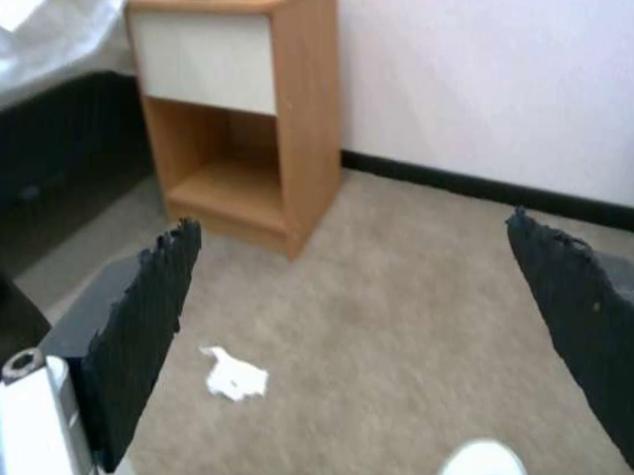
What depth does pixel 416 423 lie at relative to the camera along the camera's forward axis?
625mm

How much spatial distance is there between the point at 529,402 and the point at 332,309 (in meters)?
0.387

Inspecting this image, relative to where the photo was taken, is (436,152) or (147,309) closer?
(147,309)

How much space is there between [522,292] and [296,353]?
0.501 metres

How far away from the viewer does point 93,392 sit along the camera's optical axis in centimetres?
7.4

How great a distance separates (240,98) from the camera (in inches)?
31.56

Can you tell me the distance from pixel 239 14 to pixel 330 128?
0.374m

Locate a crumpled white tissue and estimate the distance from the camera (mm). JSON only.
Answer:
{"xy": [234, 374], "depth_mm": 699}

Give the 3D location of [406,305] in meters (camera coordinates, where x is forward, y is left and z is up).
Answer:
(0.810, -0.192, -0.111)

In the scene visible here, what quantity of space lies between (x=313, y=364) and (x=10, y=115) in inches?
29.19

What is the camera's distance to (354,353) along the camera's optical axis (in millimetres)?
732

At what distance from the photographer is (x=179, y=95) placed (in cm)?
87.3

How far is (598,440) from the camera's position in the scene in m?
0.586

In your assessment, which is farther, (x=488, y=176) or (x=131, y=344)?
(x=488, y=176)

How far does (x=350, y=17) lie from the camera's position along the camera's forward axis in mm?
1010

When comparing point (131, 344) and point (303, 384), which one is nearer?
point (131, 344)

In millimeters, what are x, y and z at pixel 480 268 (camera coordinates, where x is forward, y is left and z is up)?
(876, -384, -55)

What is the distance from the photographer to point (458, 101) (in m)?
0.982
